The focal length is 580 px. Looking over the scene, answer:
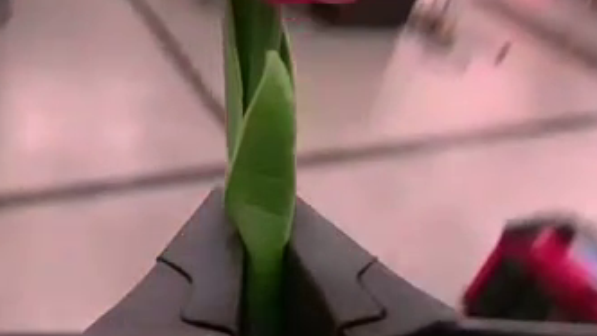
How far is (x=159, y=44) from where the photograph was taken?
2.85m

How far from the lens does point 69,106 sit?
221.1 cm

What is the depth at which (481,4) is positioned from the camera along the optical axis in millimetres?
4893

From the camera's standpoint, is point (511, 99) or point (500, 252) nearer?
point (500, 252)

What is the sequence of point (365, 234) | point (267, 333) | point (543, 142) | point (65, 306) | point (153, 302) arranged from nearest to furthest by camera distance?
point (153, 302) < point (267, 333) < point (65, 306) < point (365, 234) < point (543, 142)

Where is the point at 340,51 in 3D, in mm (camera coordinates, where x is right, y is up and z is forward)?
(234, 684, 3442)

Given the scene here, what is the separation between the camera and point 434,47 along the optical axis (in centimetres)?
385.9

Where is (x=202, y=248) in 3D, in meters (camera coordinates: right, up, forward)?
(-0.013, -0.011, 0.078)

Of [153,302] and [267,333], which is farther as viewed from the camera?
[267,333]

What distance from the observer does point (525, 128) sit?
3275 millimetres

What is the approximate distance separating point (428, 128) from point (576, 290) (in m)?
1.46

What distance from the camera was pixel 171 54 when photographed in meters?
2.80

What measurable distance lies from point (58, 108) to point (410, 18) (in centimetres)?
269.1

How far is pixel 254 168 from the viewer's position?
8.6 centimetres

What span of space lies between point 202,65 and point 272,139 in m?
2.81

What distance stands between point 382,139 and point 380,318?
2.71m

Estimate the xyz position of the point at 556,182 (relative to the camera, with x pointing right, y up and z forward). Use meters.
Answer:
(1.151, -0.056, 2.889)

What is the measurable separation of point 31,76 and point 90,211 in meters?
0.86

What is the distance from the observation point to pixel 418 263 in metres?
2.14

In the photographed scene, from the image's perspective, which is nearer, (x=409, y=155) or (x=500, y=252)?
(x=500, y=252)

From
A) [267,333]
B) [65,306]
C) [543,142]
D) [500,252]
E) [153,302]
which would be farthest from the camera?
[543,142]

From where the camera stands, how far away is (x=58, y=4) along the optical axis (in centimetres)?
289.0

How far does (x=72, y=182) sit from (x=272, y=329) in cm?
195.1
